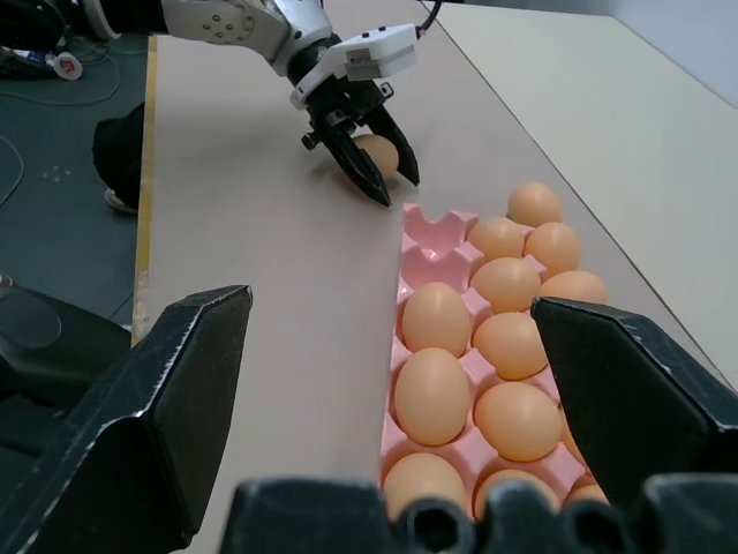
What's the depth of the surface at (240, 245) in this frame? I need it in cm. 32.6 centimeters
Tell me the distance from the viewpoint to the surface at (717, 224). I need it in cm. 43.9 centimeters
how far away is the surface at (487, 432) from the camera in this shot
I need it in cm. 22.8 centimeters
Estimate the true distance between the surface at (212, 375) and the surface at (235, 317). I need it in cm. 1.7 centimeters
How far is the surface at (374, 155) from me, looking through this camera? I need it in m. 0.367 meters
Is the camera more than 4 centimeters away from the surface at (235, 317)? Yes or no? yes
